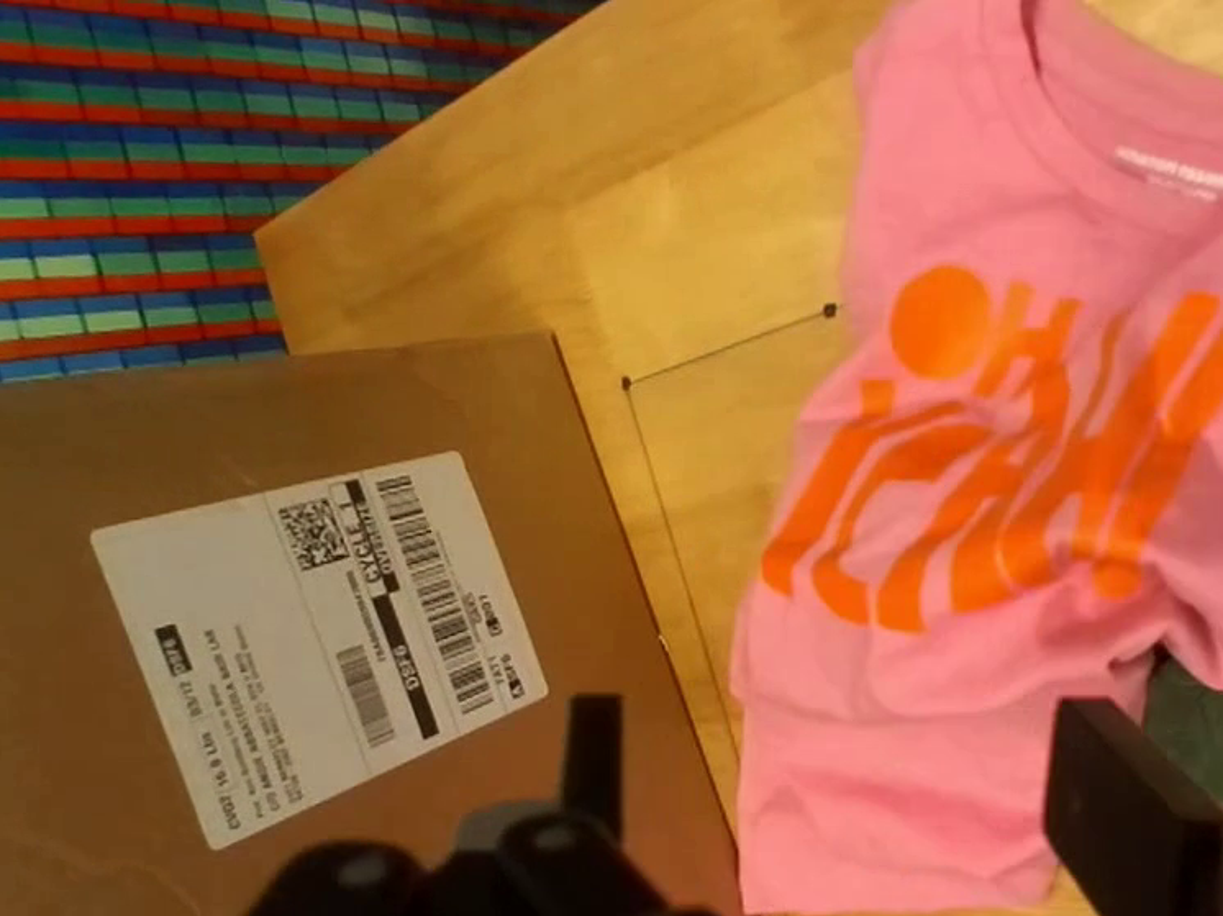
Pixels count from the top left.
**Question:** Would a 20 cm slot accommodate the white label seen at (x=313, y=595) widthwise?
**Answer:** yes

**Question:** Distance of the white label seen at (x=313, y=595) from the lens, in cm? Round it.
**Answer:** 40

